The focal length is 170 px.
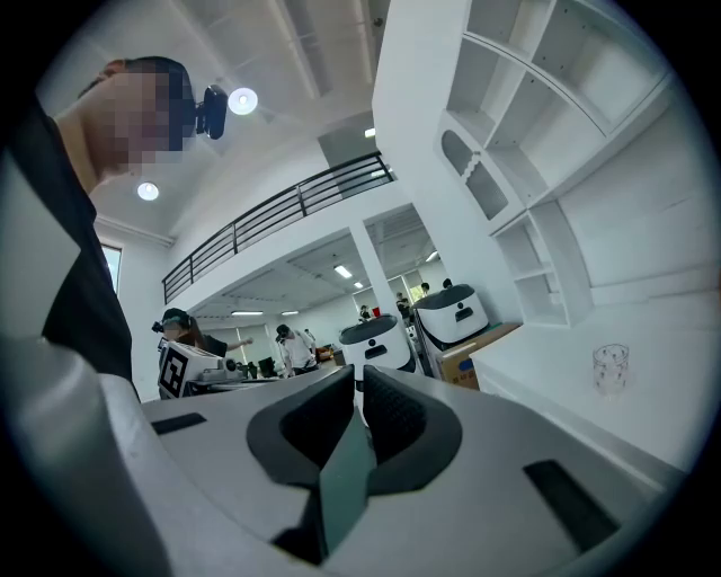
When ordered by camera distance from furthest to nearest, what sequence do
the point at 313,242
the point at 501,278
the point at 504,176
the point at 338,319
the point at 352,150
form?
1. the point at 338,319
2. the point at 352,150
3. the point at 313,242
4. the point at 501,278
5. the point at 504,176

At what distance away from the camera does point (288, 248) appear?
240.9 centimetres

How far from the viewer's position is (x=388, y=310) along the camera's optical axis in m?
2.071

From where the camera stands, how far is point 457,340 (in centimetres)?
118.6

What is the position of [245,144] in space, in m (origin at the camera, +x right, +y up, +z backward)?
(-2.744, 3.303, -2.879)

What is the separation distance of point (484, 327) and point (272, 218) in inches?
131.60

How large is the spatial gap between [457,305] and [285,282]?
3.434 m

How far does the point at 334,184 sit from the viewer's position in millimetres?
2642

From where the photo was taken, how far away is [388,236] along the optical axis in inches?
127.97

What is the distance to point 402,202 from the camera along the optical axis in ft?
7.418

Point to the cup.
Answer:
[608,367]

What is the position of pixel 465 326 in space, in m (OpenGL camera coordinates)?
(0.818, -0.324, -1.206)

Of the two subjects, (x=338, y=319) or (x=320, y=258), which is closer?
(x=320, y=258)

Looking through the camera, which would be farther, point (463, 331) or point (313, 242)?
point (313, 242)

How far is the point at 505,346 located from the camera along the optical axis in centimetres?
60.6

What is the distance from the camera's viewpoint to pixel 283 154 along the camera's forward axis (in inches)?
116.66

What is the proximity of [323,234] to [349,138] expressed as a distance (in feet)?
8.566

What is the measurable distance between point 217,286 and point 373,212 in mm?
2957
